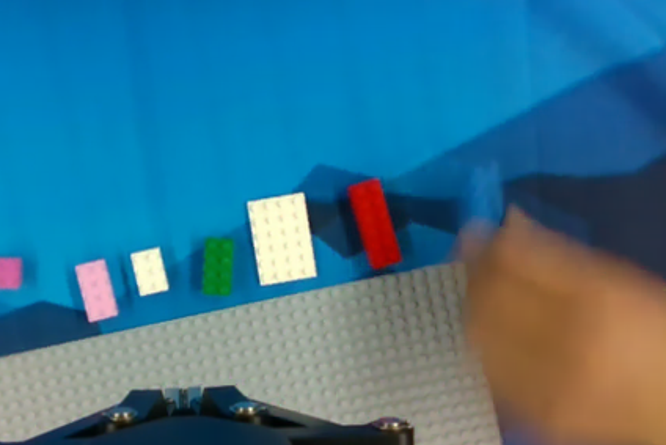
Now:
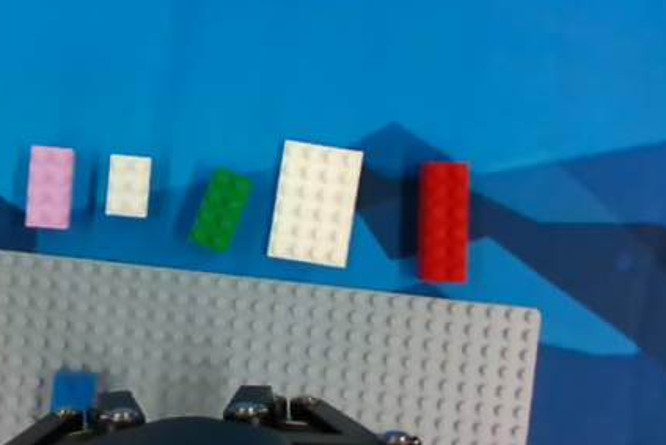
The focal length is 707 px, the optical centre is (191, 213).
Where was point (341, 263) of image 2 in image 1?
[313, 273]
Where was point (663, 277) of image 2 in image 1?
[546, 208]
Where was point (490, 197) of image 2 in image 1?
[405, 193]
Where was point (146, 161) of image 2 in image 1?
[156, 250]
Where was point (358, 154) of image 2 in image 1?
[300, 195]
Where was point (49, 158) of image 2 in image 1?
[89, 270]
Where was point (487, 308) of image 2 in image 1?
[424, 272]
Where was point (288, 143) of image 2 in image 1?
[250, 204]
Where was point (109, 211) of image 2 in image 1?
[142, 293]
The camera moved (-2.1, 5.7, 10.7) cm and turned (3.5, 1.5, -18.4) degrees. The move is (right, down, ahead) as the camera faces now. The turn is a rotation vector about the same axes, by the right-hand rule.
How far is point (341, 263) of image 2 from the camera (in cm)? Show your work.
Match in image 1: (313, 273)
Lens distortion: small
Without the rotation = (313, 273) rotated by (-3.5, -1.5, 18.4) degrees = (263, 349)
Parallax in y = 349 - 263 = 86 px
Pixels from centre = 349 - 213 = 136 px
Depth = (focal length * move down - pixels from centre * move ahead) / parallax = (707 * 5.7 - 136 * 10.7) / 86 = (4029.9 - 1455.2) / 86 = 2574.7 / 86 = 29.9 cm
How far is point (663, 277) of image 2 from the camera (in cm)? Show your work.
Match in image 1: (546, 208)
Lens distortion: small
Without the rotation = (546, 208) rotated by (-3.5, -1.5, 18.4) degrees = (502, 359)
Parallax in x = 502 - 663 = -161 px
Pixels from centre = 502 - 191 = 311 px
Depth = (focal length * move right - pixels from centre * move ahead) / parallax = (707 * (-2.1) - 311 * 10.7) / (-161) = (-1484.7 - 3327.7) / (-161) = -4812.4 / (-161) = 29.9 cm
